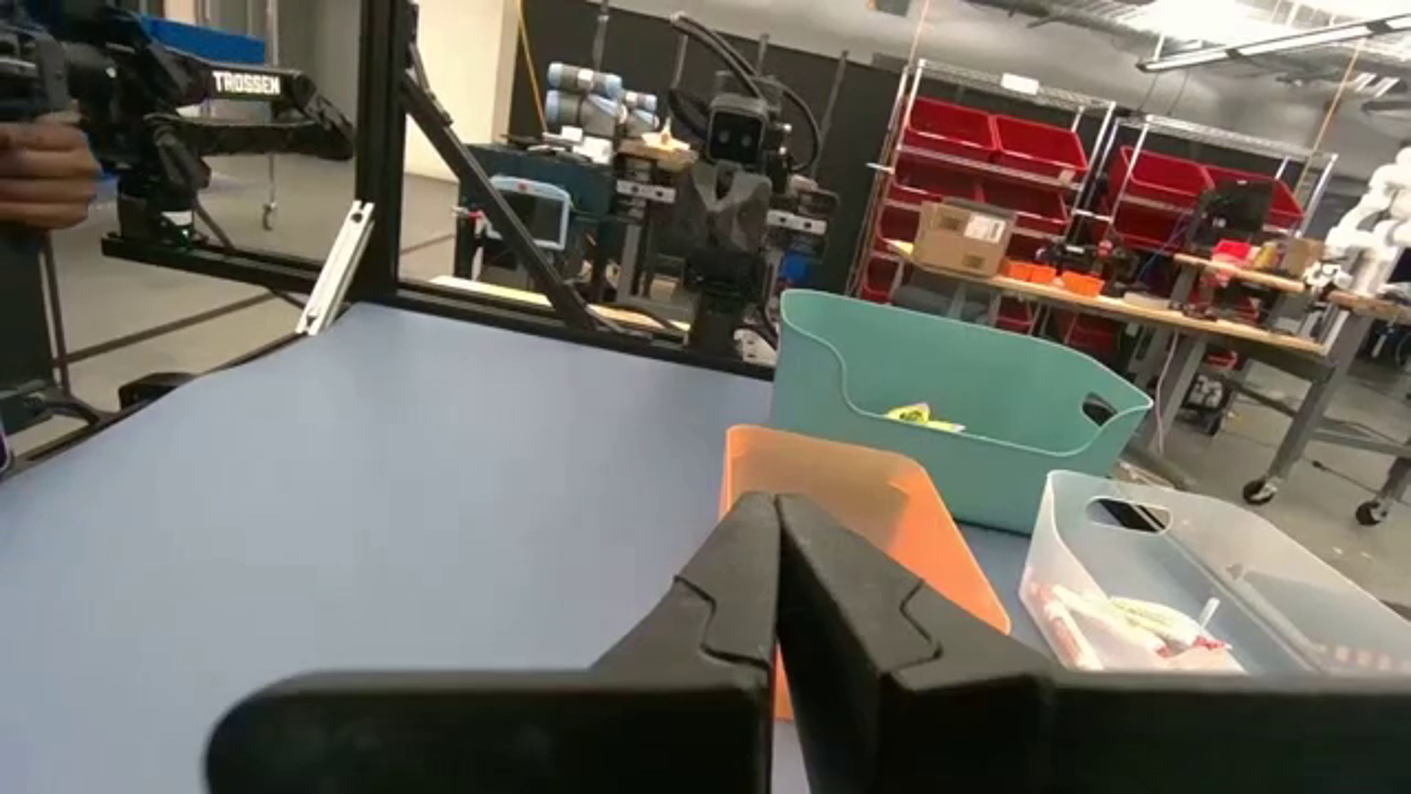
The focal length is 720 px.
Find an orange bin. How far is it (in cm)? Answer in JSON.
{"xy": [865, 484], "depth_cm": 45.8}
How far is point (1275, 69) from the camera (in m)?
4.179
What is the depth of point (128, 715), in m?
0.260
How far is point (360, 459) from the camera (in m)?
0.454
